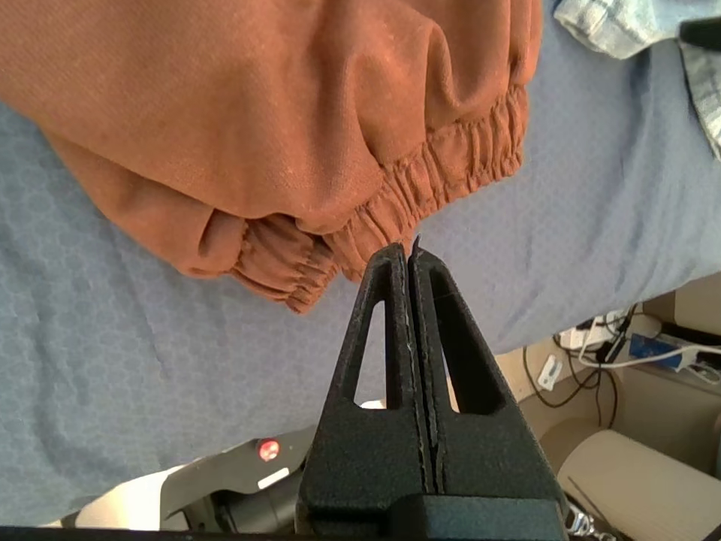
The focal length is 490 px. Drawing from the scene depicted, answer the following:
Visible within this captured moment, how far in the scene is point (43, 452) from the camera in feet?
0.634

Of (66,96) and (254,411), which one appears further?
(254,411)

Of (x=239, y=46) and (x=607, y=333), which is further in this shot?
(x=607, y=333)

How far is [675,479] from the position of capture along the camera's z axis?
3.314 feet

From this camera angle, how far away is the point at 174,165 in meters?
0.152

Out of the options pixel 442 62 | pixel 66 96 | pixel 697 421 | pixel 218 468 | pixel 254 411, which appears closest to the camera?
pixel 66 96

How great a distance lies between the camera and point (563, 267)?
313 mm

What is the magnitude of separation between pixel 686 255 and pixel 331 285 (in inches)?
14.08

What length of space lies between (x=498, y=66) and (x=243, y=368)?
0.167 m

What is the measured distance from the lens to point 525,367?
1.130 metres

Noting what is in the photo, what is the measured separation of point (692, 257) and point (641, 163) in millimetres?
152

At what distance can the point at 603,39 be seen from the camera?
0.946ft

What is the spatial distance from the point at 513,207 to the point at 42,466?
25.4 centimetres

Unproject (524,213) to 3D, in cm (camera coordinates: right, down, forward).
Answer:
(9.3, -3.3, 27.8)

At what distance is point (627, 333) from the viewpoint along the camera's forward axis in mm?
1325

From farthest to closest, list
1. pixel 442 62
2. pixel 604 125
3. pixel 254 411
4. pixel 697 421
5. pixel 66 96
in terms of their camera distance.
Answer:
pixel 697 421 → pixel 604 125 → pixel 254 411 → pixel 442 62 → pixel 66 96

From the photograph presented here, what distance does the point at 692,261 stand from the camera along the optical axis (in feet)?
1.446

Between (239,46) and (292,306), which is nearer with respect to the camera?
(239,46)

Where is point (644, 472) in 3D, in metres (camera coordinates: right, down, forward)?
(0.620, 0.443, 1.052)

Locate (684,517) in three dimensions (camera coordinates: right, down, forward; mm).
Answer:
(632, 482, 937)

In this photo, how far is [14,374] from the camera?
0.580 ft

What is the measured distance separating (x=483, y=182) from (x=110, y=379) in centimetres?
17.3

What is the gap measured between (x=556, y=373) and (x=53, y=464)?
3.896 feet
